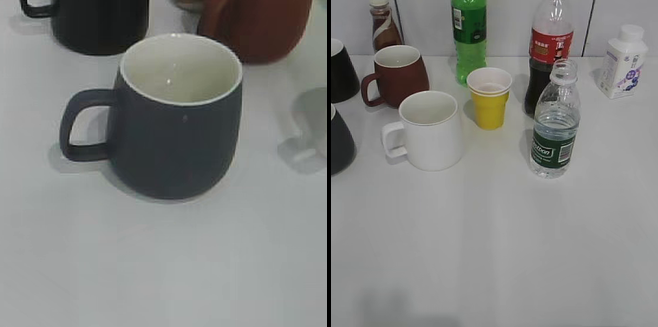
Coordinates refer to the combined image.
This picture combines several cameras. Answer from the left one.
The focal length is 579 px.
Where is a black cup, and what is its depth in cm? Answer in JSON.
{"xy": [174, 118], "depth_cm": 35.0}
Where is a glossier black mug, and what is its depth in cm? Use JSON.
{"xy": [91, 6], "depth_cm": 49.0}
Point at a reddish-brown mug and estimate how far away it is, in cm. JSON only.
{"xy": [267, 8], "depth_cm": 46.8}
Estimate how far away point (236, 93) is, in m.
0.353
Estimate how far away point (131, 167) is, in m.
0.386
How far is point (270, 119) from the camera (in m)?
0.459
